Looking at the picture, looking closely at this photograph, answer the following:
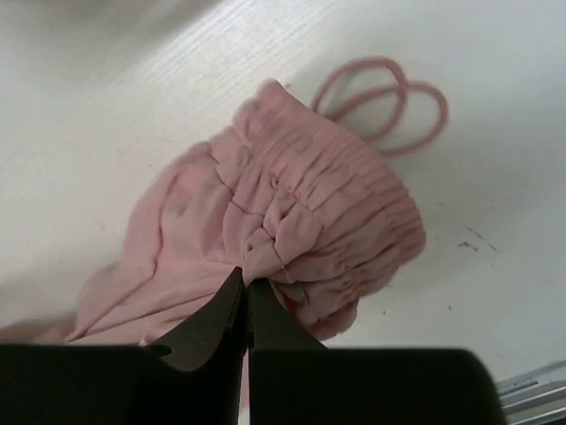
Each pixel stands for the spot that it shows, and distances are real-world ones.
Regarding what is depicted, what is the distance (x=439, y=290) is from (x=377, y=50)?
0.606ft

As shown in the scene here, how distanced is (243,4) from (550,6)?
18.8 centimetres

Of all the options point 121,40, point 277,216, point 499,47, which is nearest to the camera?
point 277,216

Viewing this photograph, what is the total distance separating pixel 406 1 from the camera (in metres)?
0.264

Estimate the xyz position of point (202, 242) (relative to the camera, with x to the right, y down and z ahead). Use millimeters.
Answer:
(-32, 12, 161)

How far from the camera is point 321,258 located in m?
0.144

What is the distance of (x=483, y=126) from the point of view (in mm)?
281

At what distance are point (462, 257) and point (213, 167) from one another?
228mm

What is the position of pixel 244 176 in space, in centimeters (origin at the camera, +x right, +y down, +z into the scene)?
(-1.5, -1.3, 15.6)

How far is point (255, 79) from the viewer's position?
294 millimetres

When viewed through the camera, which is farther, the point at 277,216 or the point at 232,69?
the point at 232,69

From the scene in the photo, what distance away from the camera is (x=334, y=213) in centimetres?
14.0

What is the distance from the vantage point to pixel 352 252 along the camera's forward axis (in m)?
0.146

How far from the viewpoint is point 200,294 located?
0.161 meters

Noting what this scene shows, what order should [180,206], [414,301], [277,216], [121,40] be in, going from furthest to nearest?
[414,301] → [121,40] → [180,206] → [277,216]

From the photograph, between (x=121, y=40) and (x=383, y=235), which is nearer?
(x=383, y=235)

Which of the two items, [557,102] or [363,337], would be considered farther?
[363,337]

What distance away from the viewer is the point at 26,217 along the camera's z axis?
0.366 m

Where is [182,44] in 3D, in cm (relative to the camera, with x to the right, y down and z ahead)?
(-7.2, -12.0, 29.4)

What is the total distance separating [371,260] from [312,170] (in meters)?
0.040

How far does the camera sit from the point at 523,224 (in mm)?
298

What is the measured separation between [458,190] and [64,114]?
310 millimetres

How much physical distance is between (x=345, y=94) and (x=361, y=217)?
0.552 feet
